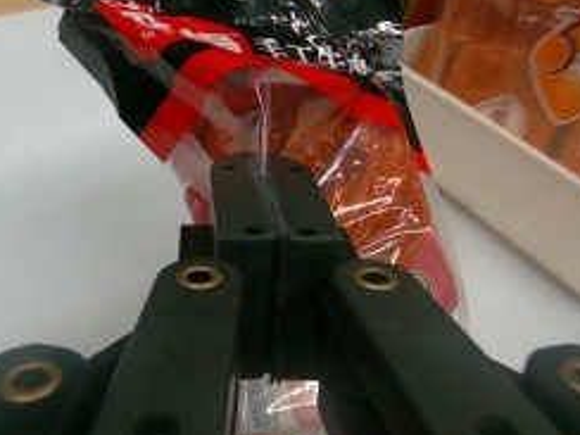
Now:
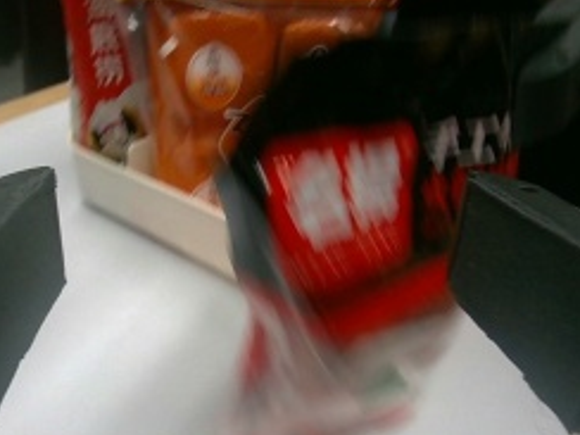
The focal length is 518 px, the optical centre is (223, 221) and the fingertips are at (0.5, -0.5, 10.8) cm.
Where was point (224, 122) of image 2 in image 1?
[549, 22]
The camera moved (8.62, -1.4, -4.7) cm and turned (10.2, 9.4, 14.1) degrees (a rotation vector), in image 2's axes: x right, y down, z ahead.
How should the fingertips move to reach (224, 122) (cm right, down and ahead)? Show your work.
Match in image 1: (549, 22)
Lens distortion: small
Without the rotation = (549, 22) rotated by (-10.2, -9.4, -14.1) degrees = (388, 79)
Shift in x = 388 - 224 = 164 px
Pixels from centre = 388 - 223 = 165 px
Depth = (focal length * move right - pixels from centre * move ahead) / shift = (518 * 8.62 - 165 * (-4.7)) / 164 = (4465.16 - (-775.5)) / 164 = 5240.66 / 164 = 32.0 cm
Right of the camera = (x - centre x) * depth / focal length = (224 - 223) * 32.0 / 518 = 0.1 cm
Down from the camera = (y - centre y) * depth / focal length = (122 - 221) * 32.0 / 518 = -6.1 cm
Offset = (right, down, depth) - fingertips = (0.1, -6.1, 32.0) - (0.5, -0.5, 10.8) = (-0.4, -5.6, 21.2) cm
Between the fingers? no
